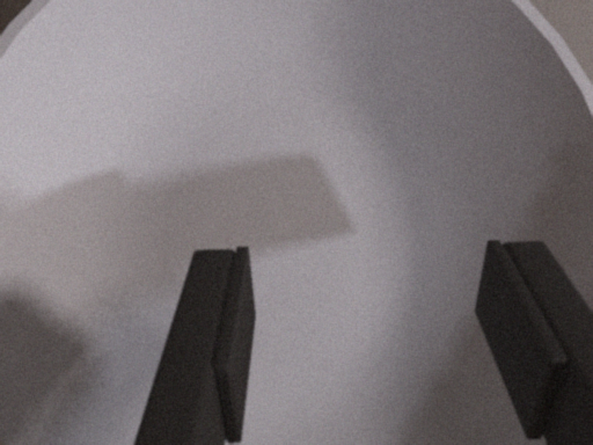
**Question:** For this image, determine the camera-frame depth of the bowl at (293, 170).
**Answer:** 14.3 cm

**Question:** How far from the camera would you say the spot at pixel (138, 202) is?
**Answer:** 14.0 cm

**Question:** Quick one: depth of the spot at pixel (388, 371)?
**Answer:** 13.6 cm

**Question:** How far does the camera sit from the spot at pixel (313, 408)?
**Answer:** 13.4 cm

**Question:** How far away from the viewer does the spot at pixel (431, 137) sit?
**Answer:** 14.3 cm

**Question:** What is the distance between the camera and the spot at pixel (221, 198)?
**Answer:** 14.1 cm

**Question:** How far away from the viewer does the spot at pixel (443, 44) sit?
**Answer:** 13.6 cm

